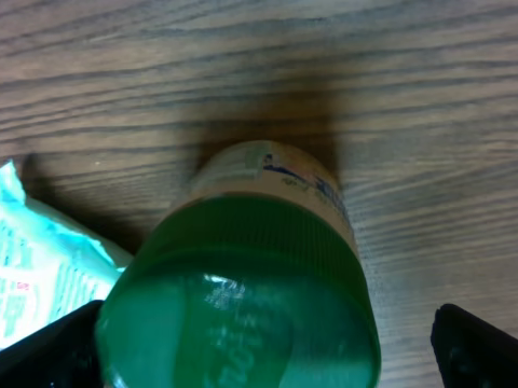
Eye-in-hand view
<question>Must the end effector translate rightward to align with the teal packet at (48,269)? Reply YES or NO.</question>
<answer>NO.</answer>
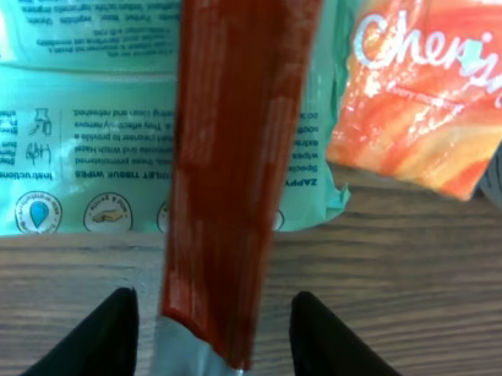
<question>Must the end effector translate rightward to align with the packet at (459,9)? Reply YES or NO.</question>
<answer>YES.</answer>
